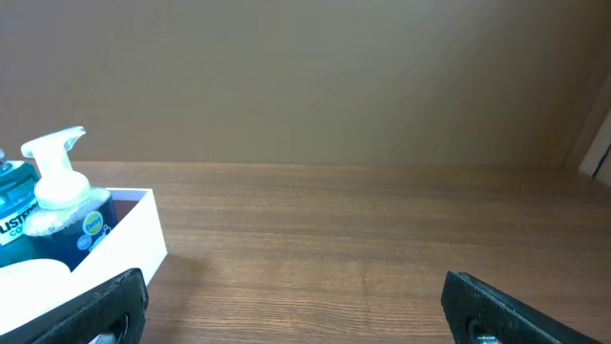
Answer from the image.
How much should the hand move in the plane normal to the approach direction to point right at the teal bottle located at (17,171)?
Left by 28.0 centimeters, down by 5.4 centimeters.

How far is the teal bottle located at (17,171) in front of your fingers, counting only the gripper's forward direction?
Around 19.9 centimeters.

